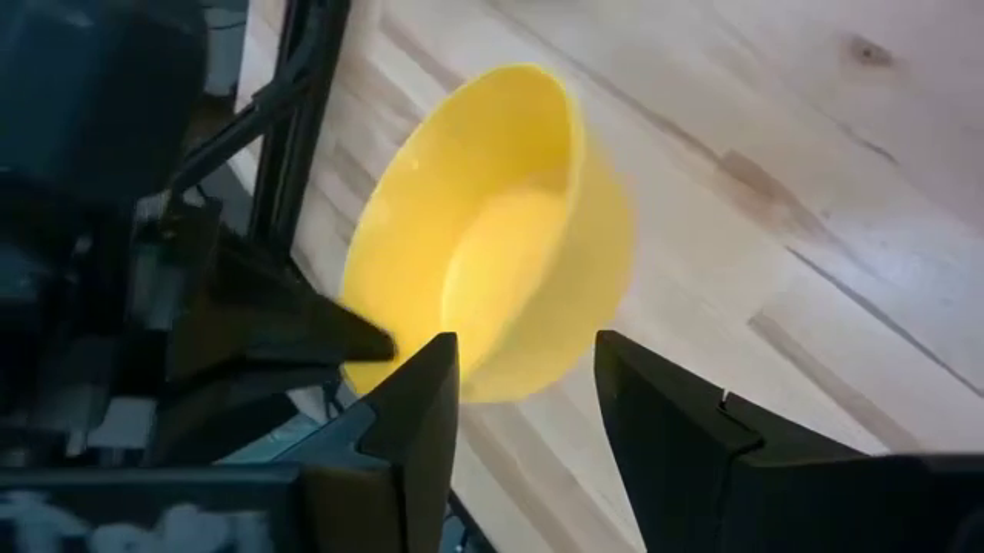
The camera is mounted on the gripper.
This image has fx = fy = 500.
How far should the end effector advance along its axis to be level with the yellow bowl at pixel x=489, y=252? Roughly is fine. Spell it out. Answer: three inches
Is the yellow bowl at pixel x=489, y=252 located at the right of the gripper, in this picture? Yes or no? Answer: no
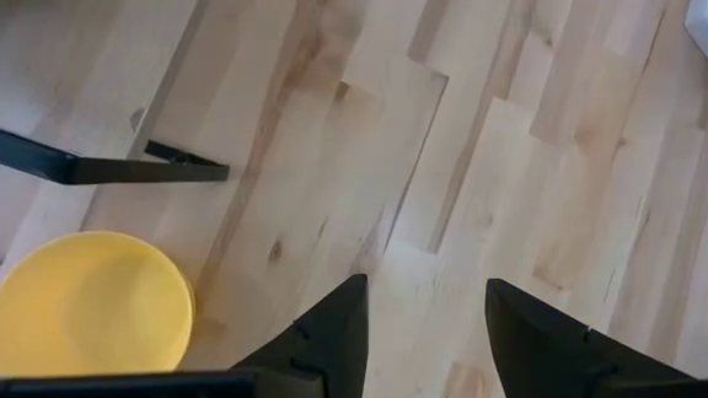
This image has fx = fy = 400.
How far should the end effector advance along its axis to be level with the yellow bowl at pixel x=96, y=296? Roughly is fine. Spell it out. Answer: six inches
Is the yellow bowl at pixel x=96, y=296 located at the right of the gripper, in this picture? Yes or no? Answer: no
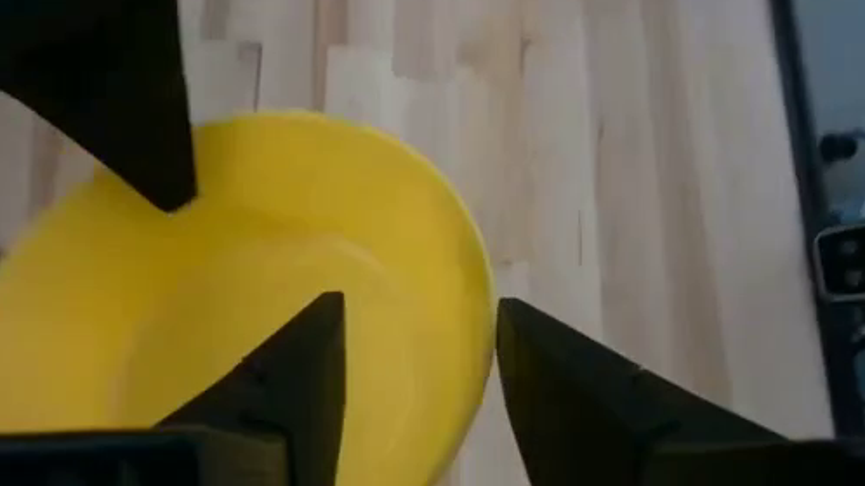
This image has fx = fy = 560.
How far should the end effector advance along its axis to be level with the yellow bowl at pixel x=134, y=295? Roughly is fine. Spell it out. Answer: two inches
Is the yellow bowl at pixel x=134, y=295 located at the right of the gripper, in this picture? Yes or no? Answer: no
